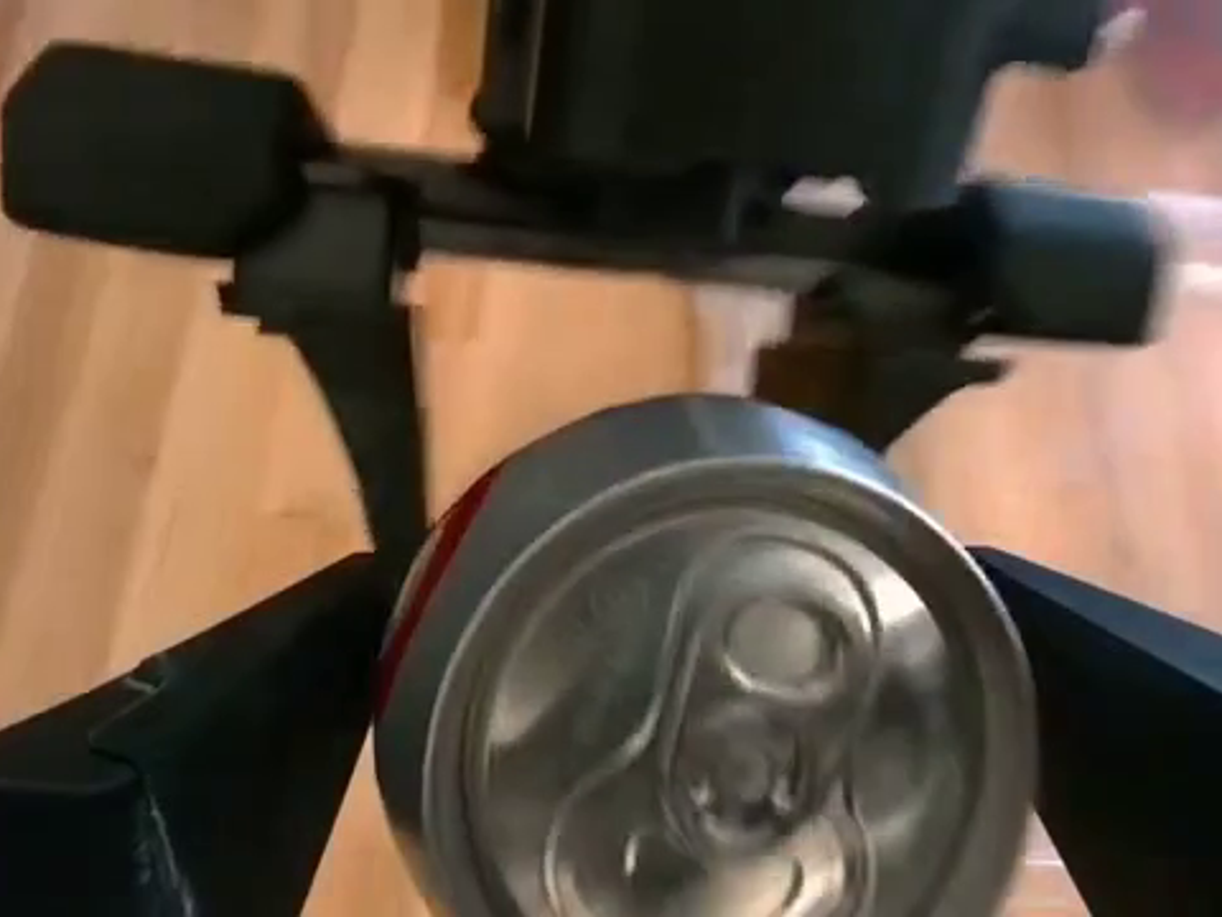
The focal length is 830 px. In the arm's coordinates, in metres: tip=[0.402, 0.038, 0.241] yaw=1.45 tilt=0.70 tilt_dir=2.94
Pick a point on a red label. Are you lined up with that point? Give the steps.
Red label: at (446, 543)
Spot straight below the gripper: (695, 597)
Offset right in the image: about -0.030 m
Offset up in the image: about 0.001 m
Image right, in the arm's axes = (cos(yaw), sin(yaw)) = (cos(1.45), sin(1.45)) = (0.121, 0.993)
Image up, in the arm's axes = (-sin(yaw), cos(yaw)) = (-0.993, 0.121)
Move = offset right * image right + offset up * image up = -0.030 * (0.121, 0.993) + 0.001 * (-0.993, 0.121) = (-0.005, -0.030) m
New position = tip + move = (0.402, 0.038) + (-0.005, -0.030) = (0.397, 0.008) m
Distance to move = sqrt((-0.005)^2 + (-0.030)^2) = 0.030 m
Lined up (within 0.02 m)? 0.030 >= 0.02, so no
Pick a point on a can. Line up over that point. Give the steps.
Can: at (706, 727)
Spot straight below the gripper: (695, 597)
Offset right in the image: about -0.003 m
Offset up in the image: about -0.016 m
Image right, in the arm's axes = (cos(yaw), sin(yaw)) = (cos(1.45), sin(1.45)) = (0.121, 0.993)
Image up, in the arm's axes = (-sin(yaw), cos(yaw)) = (-0.993, 0.121)
Move = offset right * image right + offset up * image up = -0.003 * (0.121, 0.993) + (-0.016) * (-0.993, 0.121) = (0.016, -0.005) m
New position = tip + move = (0.402, 0.038) + (0.016, -0.005) = (0.418, 0.033) m
Distance to move = sqrt(0.016^2 + (-0.005)^2) = 0.017 m
Lined up before moving (within 0.02 m)? 0.017 < 0.02, so yes
